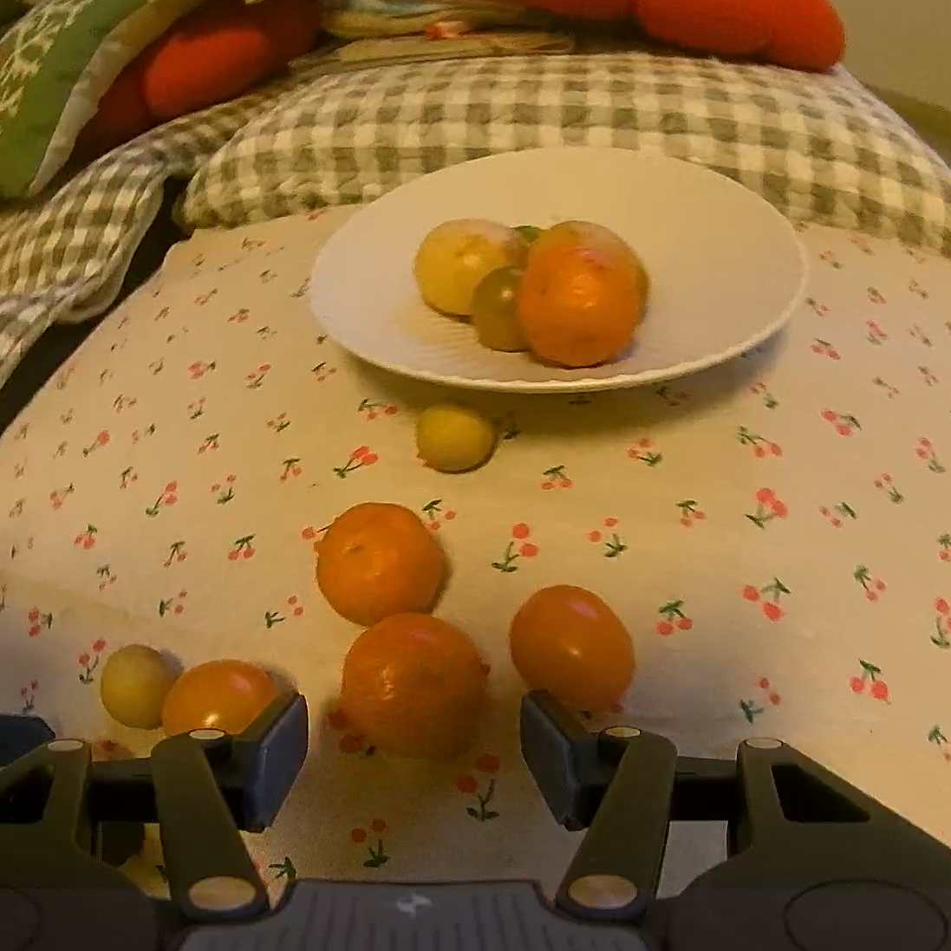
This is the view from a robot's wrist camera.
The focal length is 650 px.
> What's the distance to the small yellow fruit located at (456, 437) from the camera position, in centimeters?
Roughly 22.1cm from the viewpoint.
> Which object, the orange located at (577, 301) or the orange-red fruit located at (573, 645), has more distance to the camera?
The orange, it's more distant.
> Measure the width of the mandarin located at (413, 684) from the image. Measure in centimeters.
I'd estimate 3.8cm.
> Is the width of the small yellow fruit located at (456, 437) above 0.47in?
yep
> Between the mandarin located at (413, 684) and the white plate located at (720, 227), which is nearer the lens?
The closer one is the mandarin.
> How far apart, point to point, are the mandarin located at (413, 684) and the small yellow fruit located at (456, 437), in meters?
About 0.098m, straight-line.
